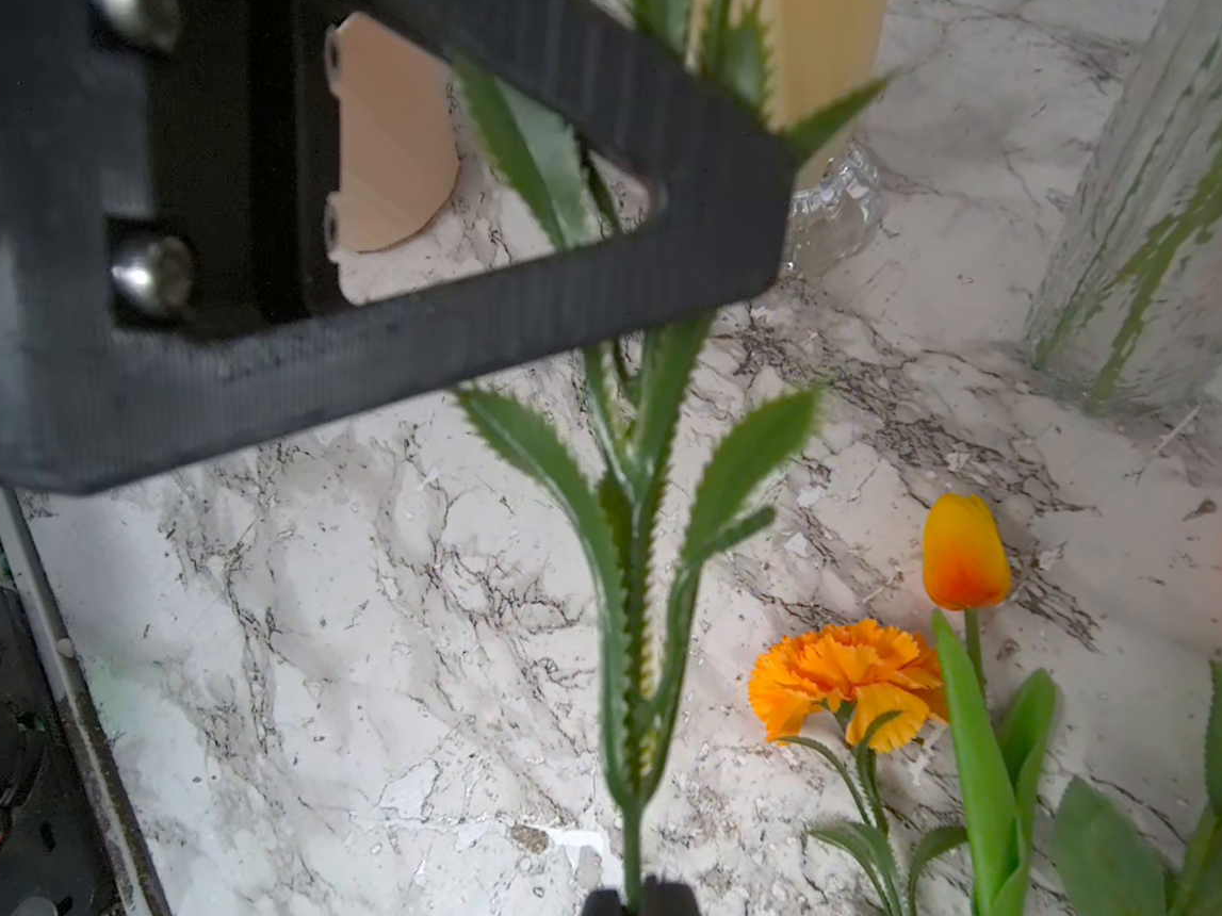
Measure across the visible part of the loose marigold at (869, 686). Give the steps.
Physical size ~ 6.9 cm
Edges: (753, 708), (941, 674)
Size in pixels = sqrt((941 - 753)**2 + (708 - 674)**2) = 191 px
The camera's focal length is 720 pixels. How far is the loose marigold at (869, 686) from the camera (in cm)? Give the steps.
Depth = focal length * physical size / size in pixels = 720 * 6.9 / 191 = 26.0 cm
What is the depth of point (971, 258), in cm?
35.8
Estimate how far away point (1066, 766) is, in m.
0.27
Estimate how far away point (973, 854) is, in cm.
24.7
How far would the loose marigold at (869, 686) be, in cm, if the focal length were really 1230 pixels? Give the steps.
Depth = focal length * physical size / size in pixels = 1230 * 6.9 / 191 = 44.4 cm
